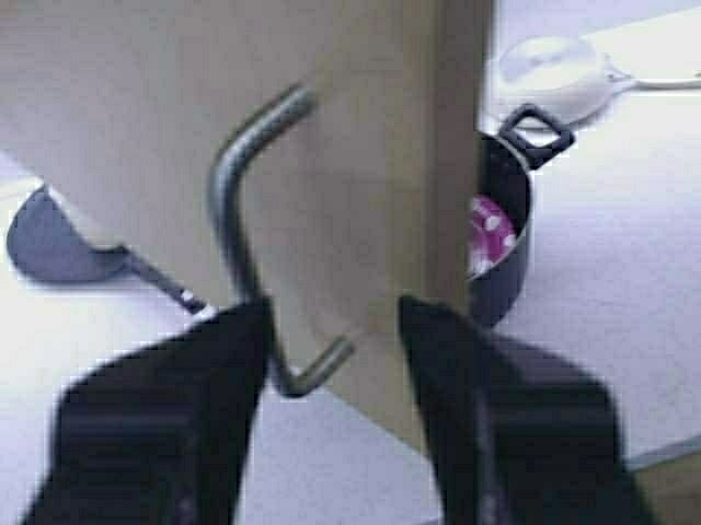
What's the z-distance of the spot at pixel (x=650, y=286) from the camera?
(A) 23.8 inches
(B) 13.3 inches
A
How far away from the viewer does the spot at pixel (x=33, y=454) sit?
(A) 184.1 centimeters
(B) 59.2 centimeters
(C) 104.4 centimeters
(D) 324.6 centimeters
B
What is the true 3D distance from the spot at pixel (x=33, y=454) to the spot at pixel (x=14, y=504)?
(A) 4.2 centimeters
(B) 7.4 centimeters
A
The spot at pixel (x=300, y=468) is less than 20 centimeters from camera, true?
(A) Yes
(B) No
B
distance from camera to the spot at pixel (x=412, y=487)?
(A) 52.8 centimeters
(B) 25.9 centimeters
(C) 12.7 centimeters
A
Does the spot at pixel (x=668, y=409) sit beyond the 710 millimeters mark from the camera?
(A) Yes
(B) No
B
